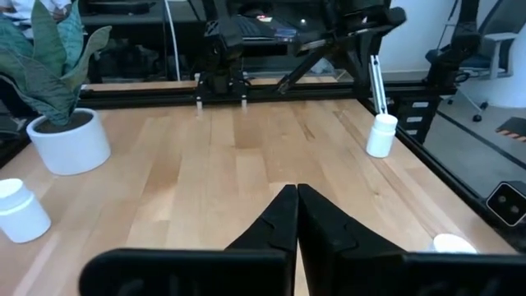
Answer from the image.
> Pushing the bottle at x=386, y=122 leftward: does that bring it nearer the image centre?
Yes
> To get the bottle at x=386, y=122 centred in the shot as soon as possible, should the camera turn right or left?
Right
